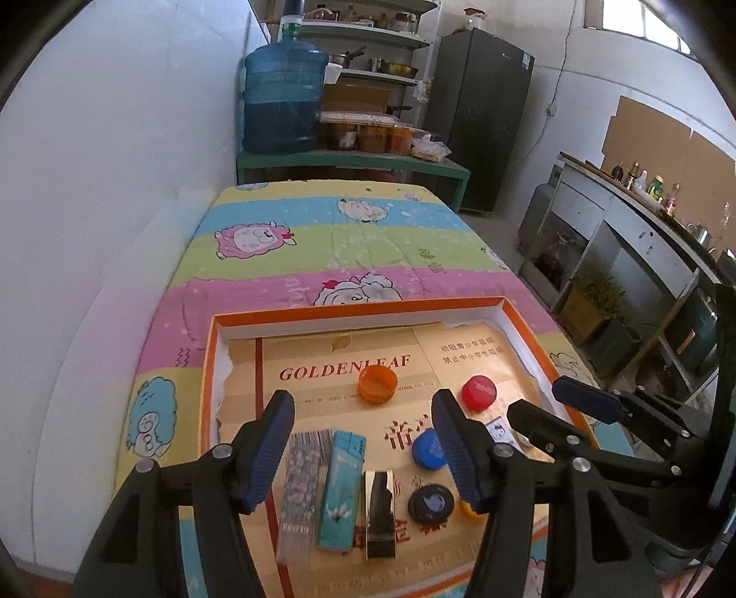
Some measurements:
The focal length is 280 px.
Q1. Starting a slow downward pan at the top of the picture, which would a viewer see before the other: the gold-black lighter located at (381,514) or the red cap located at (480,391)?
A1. the red cap

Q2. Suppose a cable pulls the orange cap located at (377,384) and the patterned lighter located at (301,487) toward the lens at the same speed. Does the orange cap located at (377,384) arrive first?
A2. no

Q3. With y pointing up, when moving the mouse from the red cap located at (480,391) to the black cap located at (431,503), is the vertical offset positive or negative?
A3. negative

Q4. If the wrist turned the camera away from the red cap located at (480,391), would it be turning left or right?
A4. left

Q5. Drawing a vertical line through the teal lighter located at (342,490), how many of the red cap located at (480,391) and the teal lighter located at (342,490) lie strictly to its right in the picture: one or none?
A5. one

